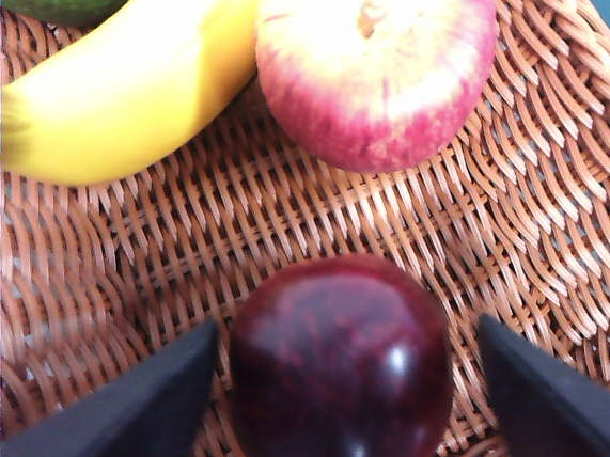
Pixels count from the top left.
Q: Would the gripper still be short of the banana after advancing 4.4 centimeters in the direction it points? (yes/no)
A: No.
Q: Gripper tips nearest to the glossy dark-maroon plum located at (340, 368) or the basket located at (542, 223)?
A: The glossy dark-maroon plum sits closer.
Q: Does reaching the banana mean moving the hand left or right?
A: left
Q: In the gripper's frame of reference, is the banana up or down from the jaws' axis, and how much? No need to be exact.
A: Just 5 centimeters up.
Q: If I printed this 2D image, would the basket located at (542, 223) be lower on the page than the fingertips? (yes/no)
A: No.
